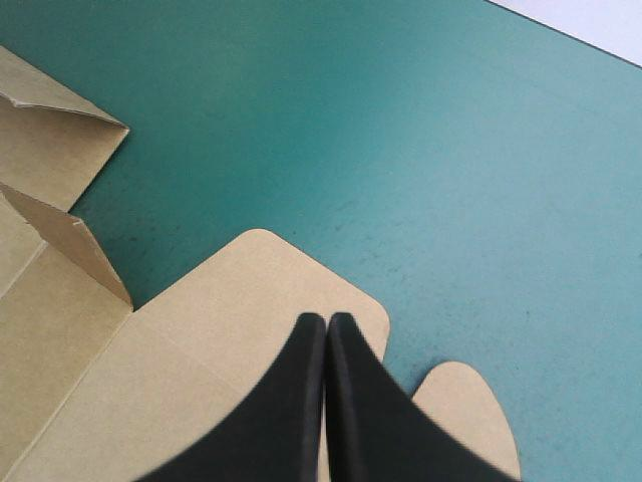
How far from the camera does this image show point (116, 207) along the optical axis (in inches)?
14.93

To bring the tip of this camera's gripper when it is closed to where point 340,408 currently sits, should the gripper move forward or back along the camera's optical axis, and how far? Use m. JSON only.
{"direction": "back", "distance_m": 0.041}

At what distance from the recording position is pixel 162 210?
0.376 m

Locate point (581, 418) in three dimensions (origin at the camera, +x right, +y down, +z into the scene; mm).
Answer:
(165, 126, 315)

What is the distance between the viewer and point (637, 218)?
1.149ft

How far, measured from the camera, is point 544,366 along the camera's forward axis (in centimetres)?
32.6

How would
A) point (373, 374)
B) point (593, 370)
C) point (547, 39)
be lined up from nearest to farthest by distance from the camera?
point (373, 374) → point (593, 370) → point (547, 39)

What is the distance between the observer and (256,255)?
0.360 metres

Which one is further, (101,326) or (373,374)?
(101,326)

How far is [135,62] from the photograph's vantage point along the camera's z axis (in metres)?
0.420

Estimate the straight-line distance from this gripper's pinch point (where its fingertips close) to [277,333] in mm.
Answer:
227

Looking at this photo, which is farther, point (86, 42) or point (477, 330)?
point (86, 42)

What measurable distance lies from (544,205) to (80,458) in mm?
359

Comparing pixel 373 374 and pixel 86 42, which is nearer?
pixel 373 374

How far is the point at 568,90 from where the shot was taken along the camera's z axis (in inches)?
15.10

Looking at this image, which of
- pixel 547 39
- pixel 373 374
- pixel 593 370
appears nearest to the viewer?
pixel 373 374

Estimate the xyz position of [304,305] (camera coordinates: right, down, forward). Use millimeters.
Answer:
(-11, 62, 347)

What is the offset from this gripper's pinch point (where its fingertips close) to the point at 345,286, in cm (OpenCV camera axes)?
(1.7, 1.6, 22.7)

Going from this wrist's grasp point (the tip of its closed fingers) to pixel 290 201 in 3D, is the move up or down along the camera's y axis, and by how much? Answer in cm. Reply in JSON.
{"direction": "up", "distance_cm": 4.5}

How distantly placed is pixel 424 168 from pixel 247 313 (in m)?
0.169

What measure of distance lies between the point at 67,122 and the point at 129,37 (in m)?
0.090

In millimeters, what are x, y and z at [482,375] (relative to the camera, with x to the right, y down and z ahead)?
(106, 103, 327)

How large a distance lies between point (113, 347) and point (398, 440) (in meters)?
0.321

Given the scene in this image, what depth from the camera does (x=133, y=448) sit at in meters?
0.326

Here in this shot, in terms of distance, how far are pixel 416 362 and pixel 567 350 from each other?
0.098 meters

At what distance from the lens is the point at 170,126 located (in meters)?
0.398

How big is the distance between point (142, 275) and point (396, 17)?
0.949 ft
